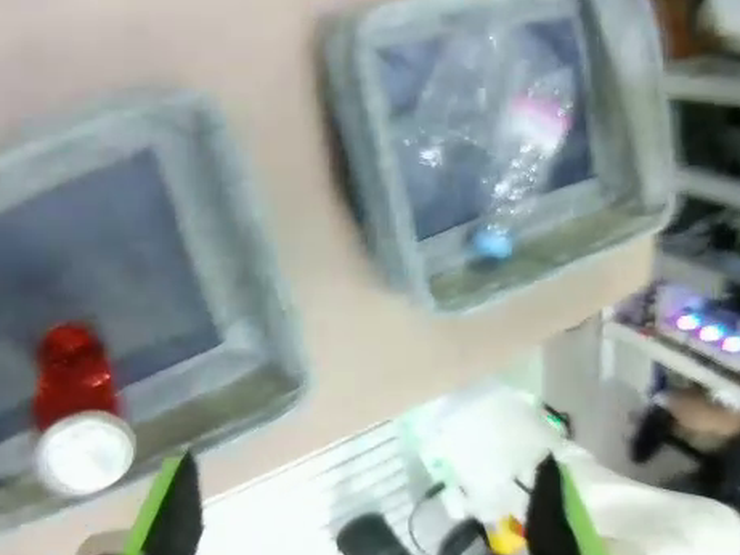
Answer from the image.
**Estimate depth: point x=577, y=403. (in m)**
around 2.15 m

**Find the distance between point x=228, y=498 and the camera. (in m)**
around 0.64 m

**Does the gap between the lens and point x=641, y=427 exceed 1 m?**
yes

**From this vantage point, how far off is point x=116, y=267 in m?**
around 0.37 m

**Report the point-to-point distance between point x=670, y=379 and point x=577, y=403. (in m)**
around 0.42 m

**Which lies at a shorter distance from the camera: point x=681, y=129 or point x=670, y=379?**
point x=681, y=129

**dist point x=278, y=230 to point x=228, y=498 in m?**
around 0.38 m

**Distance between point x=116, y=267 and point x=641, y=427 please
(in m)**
around 2.57 m

